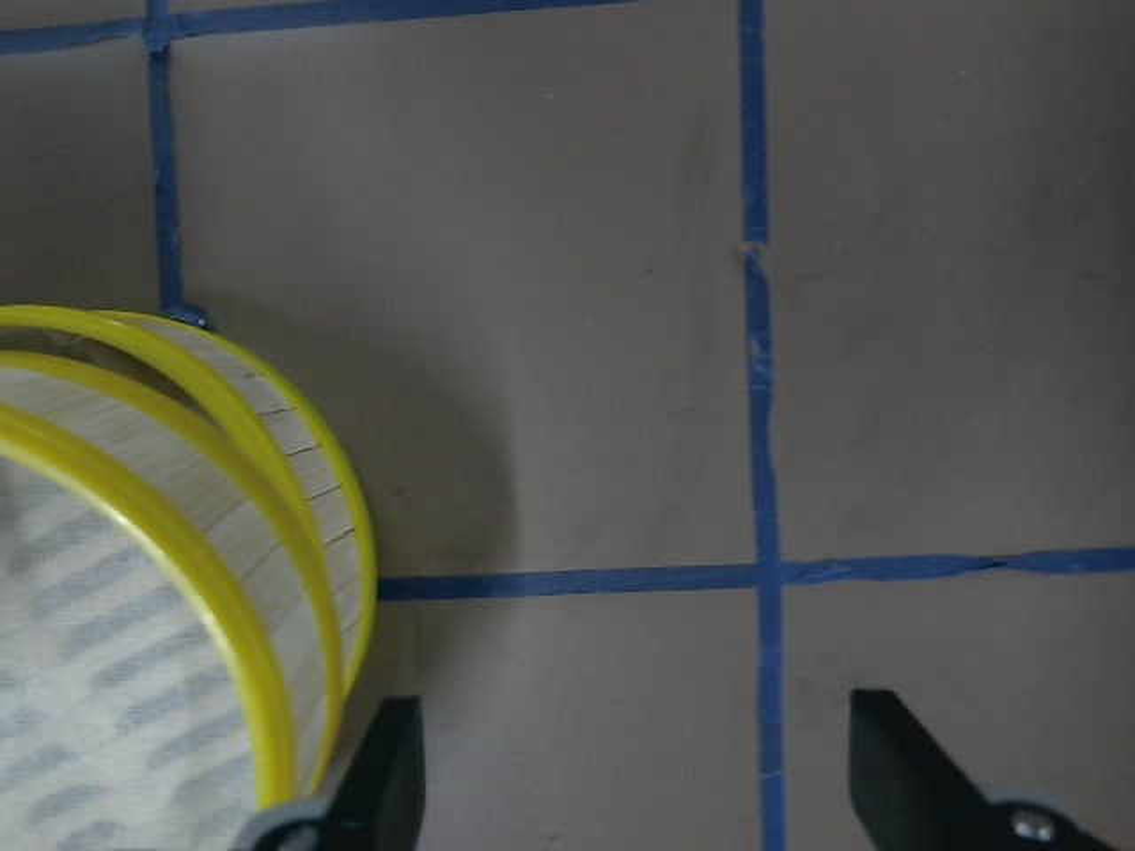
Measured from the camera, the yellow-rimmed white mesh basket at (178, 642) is 265 millimetres away.
